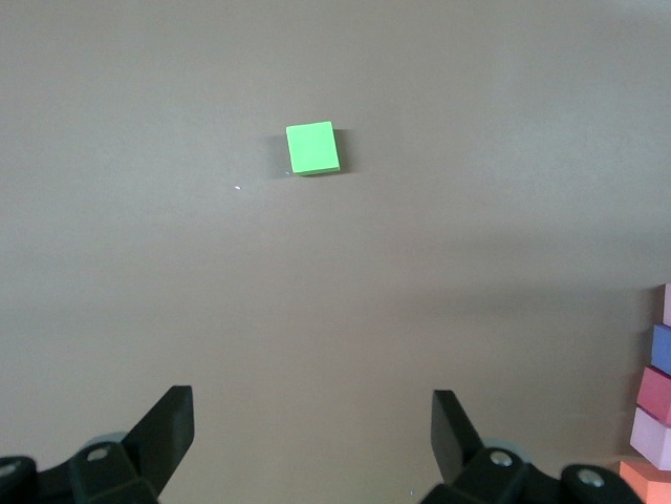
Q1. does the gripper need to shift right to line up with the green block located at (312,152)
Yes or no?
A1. no

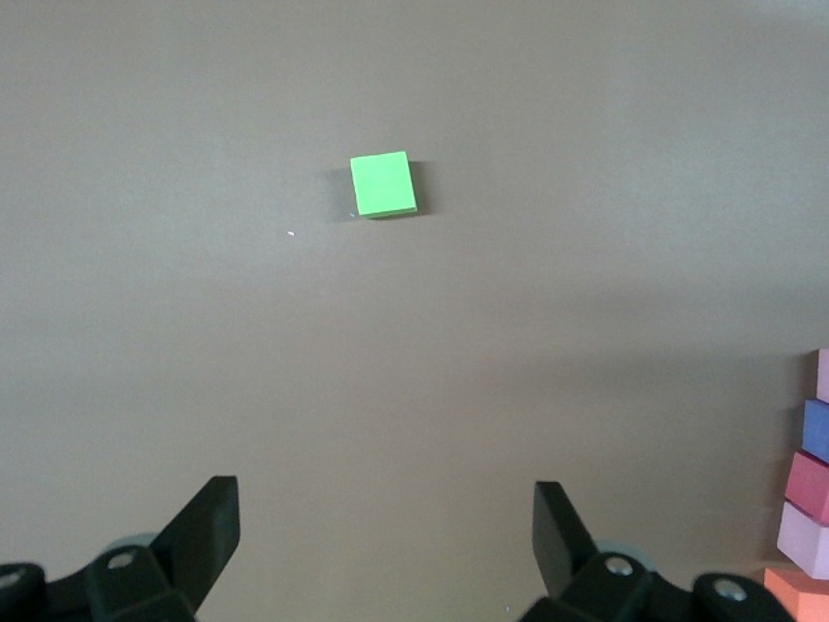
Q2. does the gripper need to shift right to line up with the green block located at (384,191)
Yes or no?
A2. no

